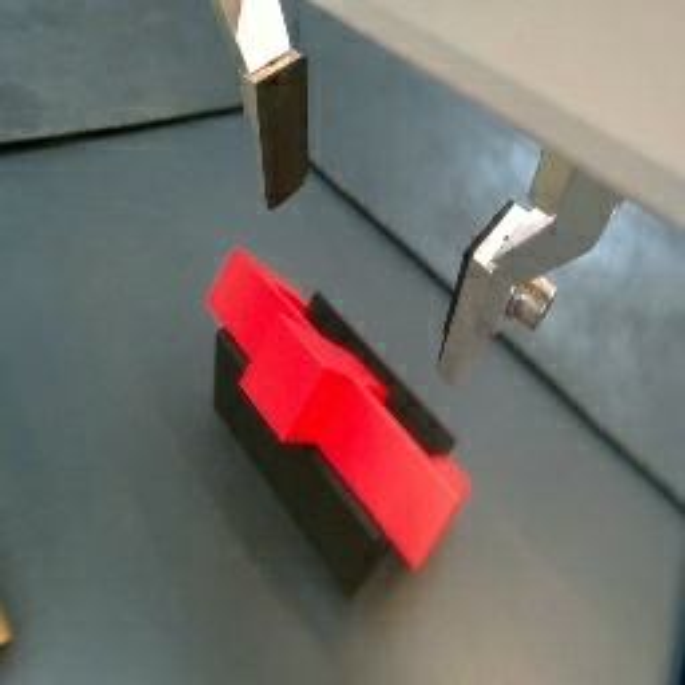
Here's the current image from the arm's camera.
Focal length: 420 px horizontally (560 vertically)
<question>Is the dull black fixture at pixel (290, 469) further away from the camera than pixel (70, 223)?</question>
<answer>No</answer>
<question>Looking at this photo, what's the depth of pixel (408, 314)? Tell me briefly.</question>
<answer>The distance between the lens and pixel (408, 314) is 37cm.</answer>
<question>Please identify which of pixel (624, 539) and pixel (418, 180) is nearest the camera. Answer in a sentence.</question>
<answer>Between pixel (624, 539) and pixel (418, 180), the one that comes first in depth is pixel (624, 539).</answer>
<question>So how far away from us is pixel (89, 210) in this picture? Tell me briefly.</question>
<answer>In camera coordinates, pixel (89, 210) has a depth of 34cm.</answer>
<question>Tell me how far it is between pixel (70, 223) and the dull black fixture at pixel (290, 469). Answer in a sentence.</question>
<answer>Between pixel (70, 223) and the dull black fixture at pixel (290, 469), the distance is 25cm.</answer>
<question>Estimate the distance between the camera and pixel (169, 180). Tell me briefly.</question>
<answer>The distance between the lens and pixel (169, 180) is 40cm.</answer>
